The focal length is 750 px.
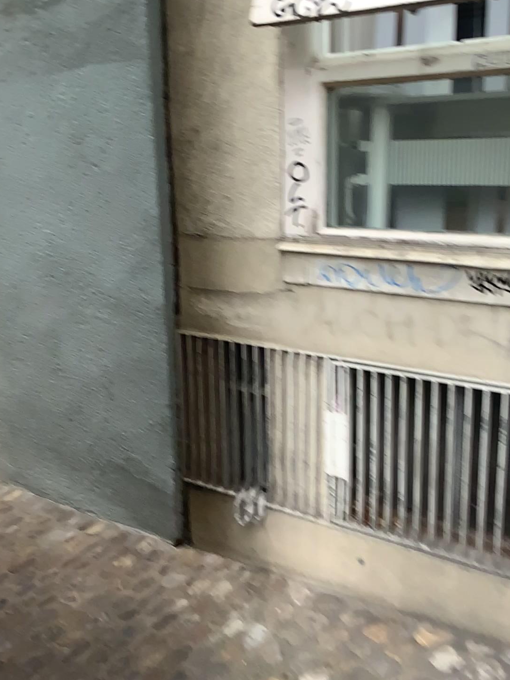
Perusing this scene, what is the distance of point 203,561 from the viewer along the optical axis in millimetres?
2964

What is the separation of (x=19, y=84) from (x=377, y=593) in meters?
2.47

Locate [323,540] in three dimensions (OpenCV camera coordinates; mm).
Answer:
(242, 702, 2650)

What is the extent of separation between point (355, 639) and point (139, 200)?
170 centimetres

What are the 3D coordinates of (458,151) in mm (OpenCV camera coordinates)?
(647, -601, 2369)

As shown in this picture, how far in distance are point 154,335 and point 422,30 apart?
1444mm

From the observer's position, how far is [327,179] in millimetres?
2369

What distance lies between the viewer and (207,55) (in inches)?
99.8

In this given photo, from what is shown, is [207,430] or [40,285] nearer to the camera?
[207,430]

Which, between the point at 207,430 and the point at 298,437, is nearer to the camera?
the point at 298,437

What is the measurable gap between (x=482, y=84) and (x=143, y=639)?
6.69 ft

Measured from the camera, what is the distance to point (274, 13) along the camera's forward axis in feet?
6.62

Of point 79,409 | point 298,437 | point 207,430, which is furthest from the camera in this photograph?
point 79,409

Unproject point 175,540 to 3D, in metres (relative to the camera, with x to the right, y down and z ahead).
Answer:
(-0.33, 0.82, 3.12)

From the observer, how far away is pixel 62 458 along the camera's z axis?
3571 millimetres

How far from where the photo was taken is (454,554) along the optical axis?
2.37 meters

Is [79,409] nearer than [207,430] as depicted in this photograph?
No

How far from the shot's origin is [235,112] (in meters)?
2.51

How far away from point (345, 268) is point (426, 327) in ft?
1.07

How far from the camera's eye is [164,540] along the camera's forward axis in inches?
124

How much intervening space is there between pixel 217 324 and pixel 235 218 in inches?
15.7

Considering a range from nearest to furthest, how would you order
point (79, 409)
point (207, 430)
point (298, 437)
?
1. point (298, 437)
2. point (207, 430)
3. point (79, 409)

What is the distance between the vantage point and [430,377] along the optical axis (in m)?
2.31
